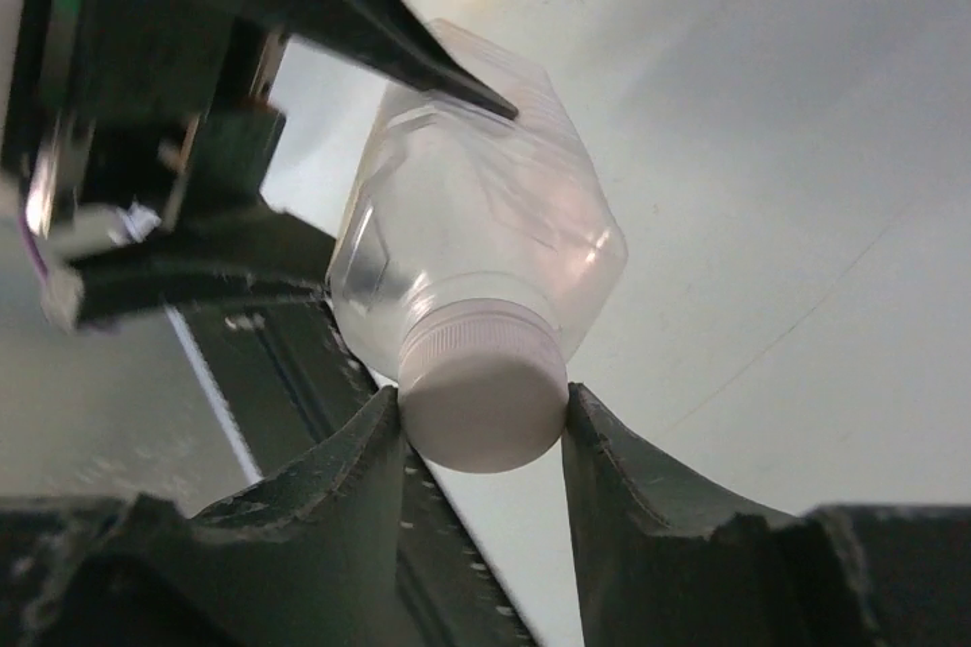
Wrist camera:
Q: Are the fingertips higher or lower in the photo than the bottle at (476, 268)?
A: lower
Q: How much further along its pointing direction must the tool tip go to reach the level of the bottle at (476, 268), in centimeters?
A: 2.1 cm
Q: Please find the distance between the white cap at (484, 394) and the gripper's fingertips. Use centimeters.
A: 2.3 cm
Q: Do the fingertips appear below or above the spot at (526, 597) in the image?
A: above
